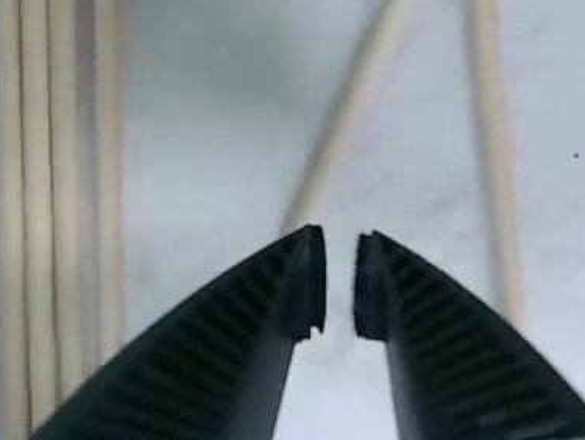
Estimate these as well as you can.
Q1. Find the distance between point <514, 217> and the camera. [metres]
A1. 0.166

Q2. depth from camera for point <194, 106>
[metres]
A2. 0.164

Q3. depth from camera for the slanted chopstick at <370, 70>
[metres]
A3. 0.161

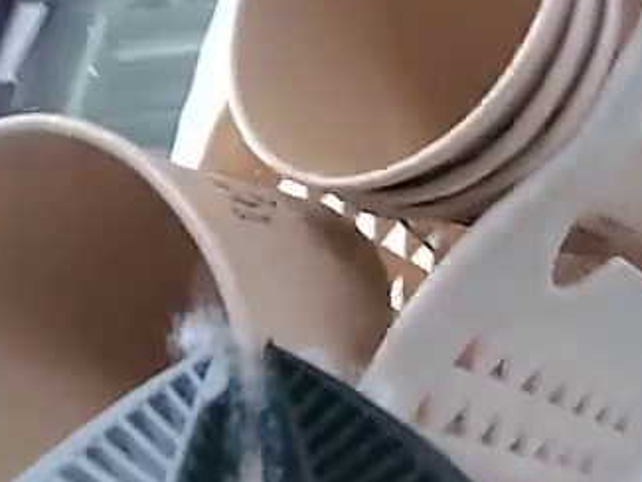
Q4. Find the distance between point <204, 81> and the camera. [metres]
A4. 0.478

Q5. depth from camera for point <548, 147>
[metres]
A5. 0.160

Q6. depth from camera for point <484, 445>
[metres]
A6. 0.214

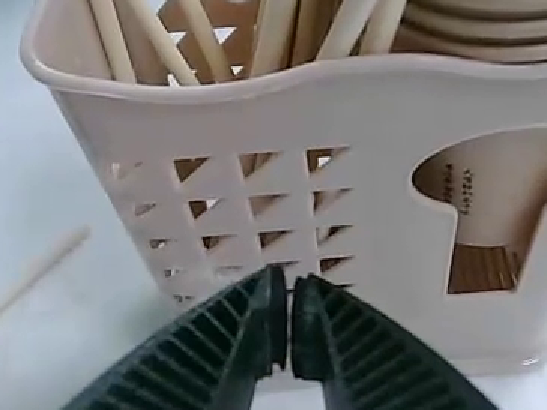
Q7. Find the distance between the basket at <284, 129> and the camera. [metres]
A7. 0.149

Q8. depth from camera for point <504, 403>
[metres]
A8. 0.252

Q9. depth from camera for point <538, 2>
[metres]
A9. 0.118

